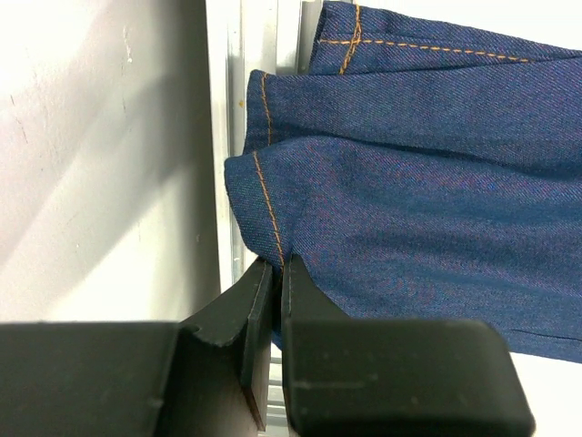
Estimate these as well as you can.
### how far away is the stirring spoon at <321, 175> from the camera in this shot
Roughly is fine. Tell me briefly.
I can't spot any stirring spoon.

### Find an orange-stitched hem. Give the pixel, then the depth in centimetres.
<264, 205>, 13cm

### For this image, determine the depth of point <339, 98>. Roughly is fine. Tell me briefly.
Approximately 14cm.

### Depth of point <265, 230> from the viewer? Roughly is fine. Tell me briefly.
The camera is 13cm from point <265, 230>.

